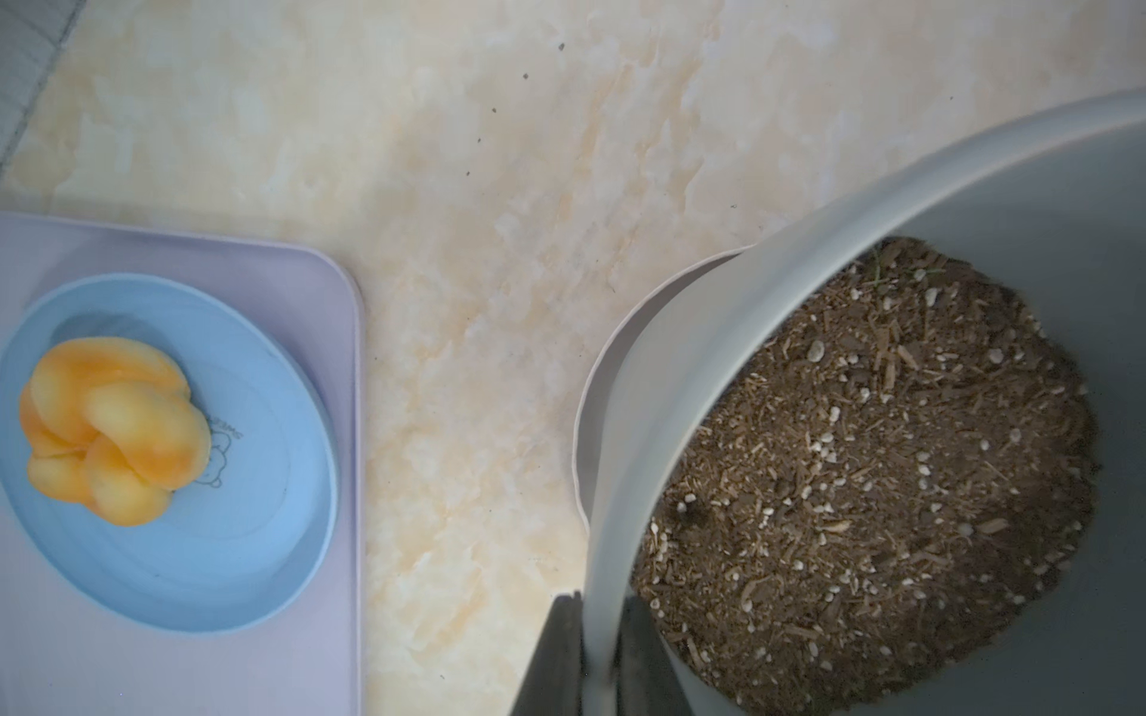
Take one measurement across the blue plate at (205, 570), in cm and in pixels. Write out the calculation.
Real size: about 19.5 cm
Edges: (168, 280), (168, 629)
Size in the image = 629 - 280 = 349 px
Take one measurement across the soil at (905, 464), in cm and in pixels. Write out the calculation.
Real size: about 15.9 cm
Edges: (682, 657), (1048, 341)
Size in the image = sqrt((1048 - 682)^2 + (657 - 341)^2) = 484 px
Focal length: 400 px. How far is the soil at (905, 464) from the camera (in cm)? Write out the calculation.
Depth = focal length * real size / size in the image = 400 * 15.9 / 484 = 13.1 cm
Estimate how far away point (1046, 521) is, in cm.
13.9
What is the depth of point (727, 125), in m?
0.206
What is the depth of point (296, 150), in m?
0.212
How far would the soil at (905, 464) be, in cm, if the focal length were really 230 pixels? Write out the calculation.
Depth = focal length * real size / size in the image = 230 * 15.9 / 484 = 7.6 cm
